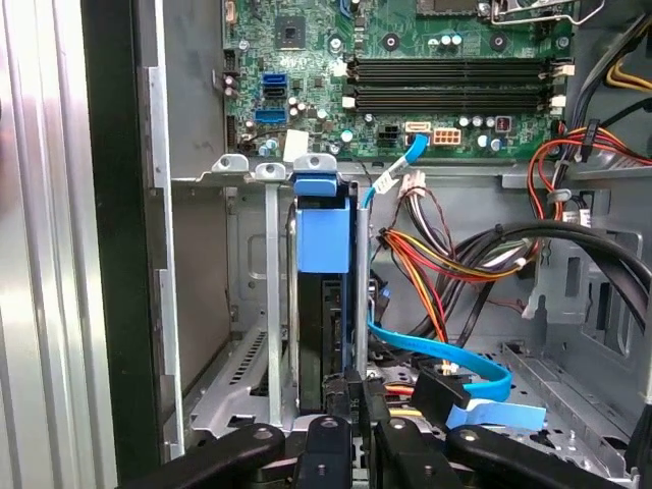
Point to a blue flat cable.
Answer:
(448, 357)

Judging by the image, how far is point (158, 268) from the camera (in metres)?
0.160

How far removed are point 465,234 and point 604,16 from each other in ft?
0.566

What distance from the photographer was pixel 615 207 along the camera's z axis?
9.12 inches

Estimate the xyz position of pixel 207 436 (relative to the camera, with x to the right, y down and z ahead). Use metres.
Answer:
(-0.052, 0.083, 0.176)

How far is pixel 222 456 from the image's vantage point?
9.5 cm

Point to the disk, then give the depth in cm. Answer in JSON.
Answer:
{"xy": [323, 246], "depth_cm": 16.5}

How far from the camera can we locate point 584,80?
0.288 m

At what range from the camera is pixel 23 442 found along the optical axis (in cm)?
36.1

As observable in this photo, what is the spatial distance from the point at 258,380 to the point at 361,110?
193mm

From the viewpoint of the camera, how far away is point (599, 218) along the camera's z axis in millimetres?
247

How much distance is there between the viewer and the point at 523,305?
31.9cm

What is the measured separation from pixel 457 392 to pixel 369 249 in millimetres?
75

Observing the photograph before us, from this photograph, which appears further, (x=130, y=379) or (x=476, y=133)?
(x=476, y=133)

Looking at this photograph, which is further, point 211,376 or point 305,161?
point 211,376

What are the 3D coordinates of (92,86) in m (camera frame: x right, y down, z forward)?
(-0.085, -0.059, 0.144)

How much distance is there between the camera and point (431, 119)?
0.289 metres

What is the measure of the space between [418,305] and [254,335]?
0.130 metres

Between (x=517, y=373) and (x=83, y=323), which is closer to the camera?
(x=517, y=373)
